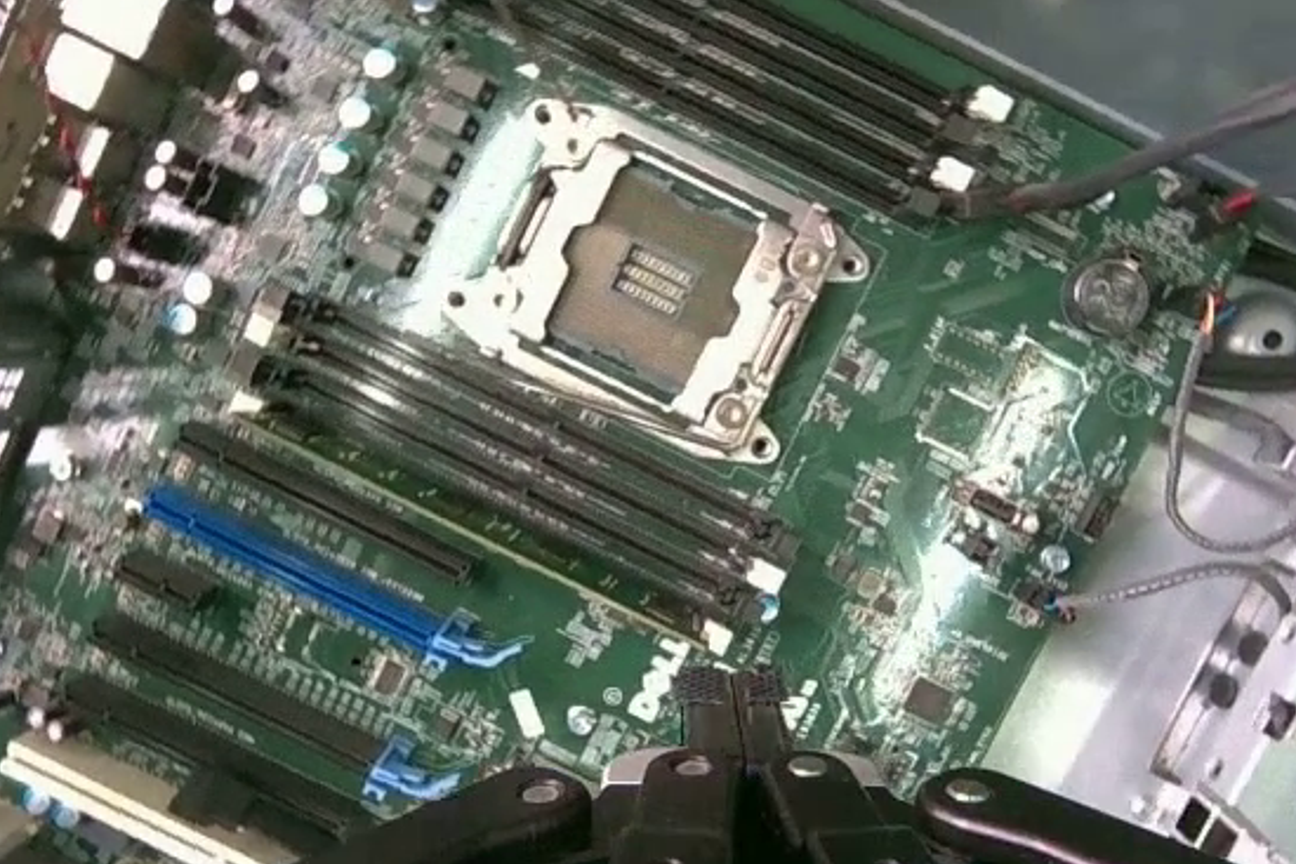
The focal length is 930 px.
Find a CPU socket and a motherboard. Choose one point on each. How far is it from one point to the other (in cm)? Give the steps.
CPU socket: at (651, 286), depth ≈ 25.8 cm
Motherboard: at (561, 344), depth ≈ 25.9 cm
Gap across the image ≈ 3.0 cm
Depth gap = 25.9 − 25.8 = 0.1 cm
Total distance = √(gap across the image² + depth gap²) = √(3.0² + 0.1²) = 3.0 cm
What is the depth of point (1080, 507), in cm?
26.1
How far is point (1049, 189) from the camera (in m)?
0.217
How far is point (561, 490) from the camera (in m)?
0.262
